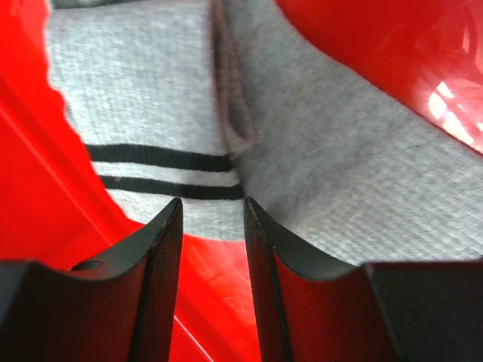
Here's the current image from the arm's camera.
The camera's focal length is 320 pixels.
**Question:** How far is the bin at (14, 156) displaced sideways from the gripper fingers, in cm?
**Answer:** It's 14.0 centimeters left.

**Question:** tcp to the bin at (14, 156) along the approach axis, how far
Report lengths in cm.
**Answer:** Roughly 6.5 centimeters.

